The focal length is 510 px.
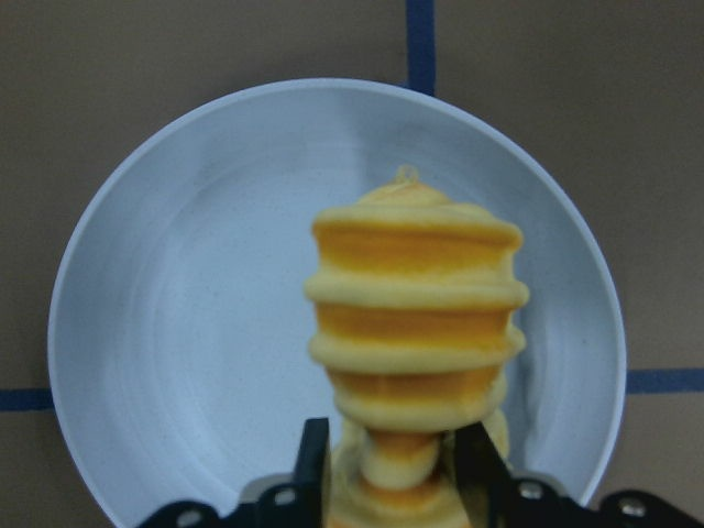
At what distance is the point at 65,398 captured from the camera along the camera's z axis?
0.19 metres

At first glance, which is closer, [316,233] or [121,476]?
[316,233]

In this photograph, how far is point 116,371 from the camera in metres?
0.20

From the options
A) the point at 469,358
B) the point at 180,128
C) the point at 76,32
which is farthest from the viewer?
the point at 76,32

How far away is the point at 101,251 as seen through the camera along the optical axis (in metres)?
0.18

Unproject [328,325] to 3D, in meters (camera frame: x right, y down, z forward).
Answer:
(-0.007, 0.016, 0.138)

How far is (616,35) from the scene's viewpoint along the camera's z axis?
0.583 feet

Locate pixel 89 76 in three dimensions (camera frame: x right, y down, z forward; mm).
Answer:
(-100, -71, 193)

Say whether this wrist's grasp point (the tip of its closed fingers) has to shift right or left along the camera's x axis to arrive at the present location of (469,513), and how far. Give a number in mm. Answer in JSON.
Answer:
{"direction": "right", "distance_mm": 19}

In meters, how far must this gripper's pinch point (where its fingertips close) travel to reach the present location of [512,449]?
0.07

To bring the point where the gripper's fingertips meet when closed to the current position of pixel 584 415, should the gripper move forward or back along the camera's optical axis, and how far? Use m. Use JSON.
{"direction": "forward", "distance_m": 0.019}

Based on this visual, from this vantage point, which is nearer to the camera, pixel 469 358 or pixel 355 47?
pixel 469 358

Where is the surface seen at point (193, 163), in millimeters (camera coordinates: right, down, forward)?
(-57, -35, 180)

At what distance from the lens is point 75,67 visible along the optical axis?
193mm

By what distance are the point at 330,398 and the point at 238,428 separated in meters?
0.04

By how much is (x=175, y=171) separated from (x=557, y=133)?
137mm

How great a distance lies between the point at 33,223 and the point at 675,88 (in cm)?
24.7

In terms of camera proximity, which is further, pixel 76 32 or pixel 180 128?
pixel 76 32

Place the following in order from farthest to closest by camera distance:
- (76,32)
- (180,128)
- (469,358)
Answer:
(76,32) → (180,128) → (469,358)

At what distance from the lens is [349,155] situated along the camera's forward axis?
18.6 cm

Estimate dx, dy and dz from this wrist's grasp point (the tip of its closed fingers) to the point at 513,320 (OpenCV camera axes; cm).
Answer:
(4.9, -3.6, 3.5)

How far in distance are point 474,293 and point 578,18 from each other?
11.4 cm

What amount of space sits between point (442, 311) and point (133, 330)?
0.13 metres

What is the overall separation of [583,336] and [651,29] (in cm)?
10.9

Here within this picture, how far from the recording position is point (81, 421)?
19.2 cm

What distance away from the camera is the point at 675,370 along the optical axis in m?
0.20

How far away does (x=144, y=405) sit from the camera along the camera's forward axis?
205 mm
